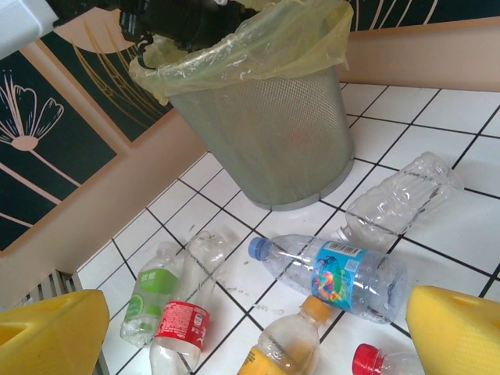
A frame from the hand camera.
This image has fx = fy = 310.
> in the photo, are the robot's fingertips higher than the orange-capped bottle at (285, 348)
yes
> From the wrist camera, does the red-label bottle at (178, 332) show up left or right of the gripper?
left
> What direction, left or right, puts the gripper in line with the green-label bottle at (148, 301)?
left
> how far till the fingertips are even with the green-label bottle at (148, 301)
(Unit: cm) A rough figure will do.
around 25 cm
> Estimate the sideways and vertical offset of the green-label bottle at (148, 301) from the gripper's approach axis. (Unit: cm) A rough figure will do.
left: 15 cm, then down: 26 cm
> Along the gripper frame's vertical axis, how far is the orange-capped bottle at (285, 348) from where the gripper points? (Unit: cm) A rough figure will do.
down: 20 cm
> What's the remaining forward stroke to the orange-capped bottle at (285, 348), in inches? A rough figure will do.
around 5 in
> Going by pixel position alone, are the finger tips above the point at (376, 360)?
yes
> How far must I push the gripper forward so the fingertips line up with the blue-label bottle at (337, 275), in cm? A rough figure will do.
around 18 cm
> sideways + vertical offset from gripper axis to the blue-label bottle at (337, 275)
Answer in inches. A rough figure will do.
right: 3 in, then down: 6 in
